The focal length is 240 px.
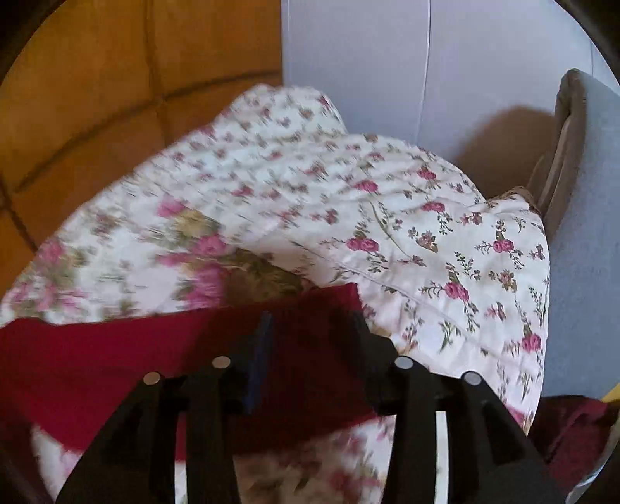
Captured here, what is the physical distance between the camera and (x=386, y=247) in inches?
8.72

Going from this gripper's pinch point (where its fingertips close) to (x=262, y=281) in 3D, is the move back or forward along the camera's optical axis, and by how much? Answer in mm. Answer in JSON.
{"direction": "forward", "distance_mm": 68}

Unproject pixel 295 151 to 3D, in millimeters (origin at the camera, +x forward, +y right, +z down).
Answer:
(384, -24, -187)

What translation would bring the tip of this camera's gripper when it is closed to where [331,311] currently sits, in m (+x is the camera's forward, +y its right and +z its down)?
(0.024, 0.013, -0.003)

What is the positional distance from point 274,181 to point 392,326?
0.245m

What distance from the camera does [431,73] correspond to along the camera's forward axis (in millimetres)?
350

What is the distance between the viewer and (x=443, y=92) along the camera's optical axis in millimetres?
365

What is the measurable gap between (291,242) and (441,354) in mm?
166

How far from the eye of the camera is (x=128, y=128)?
13.00 inches

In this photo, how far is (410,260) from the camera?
0.686 feet

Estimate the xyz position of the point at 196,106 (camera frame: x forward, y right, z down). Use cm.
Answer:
(43.5, -26.8, -36.3)

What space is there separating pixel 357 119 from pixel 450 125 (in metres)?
0.241

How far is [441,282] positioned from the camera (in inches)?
7.52

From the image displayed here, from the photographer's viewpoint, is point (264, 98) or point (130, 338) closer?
point (130, 338)

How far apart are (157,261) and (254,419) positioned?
190 mm

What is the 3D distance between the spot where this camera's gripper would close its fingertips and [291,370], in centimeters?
3.2

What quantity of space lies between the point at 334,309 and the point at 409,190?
0.215 meters

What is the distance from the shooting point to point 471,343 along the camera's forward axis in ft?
0.509

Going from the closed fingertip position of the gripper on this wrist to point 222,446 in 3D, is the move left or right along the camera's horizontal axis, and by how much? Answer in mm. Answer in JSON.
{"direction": "left", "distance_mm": 23}

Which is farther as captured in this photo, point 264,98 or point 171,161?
point 264,98

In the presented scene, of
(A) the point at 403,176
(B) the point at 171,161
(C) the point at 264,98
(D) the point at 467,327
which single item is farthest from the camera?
(C) the point at 264,98

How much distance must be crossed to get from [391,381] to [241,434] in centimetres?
10.0

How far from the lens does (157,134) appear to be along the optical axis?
39.5cm

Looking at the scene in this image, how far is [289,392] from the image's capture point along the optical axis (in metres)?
0.125

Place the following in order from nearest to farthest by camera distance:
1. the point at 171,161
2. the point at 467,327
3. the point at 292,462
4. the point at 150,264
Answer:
the point at 292,462, the point at 467,327, the point at 150,264, the point at 171,161

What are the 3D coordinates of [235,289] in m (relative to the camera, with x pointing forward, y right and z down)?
(0.192, -0.062, 0.025)

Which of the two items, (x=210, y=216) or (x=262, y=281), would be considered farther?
(x=210, y=216)
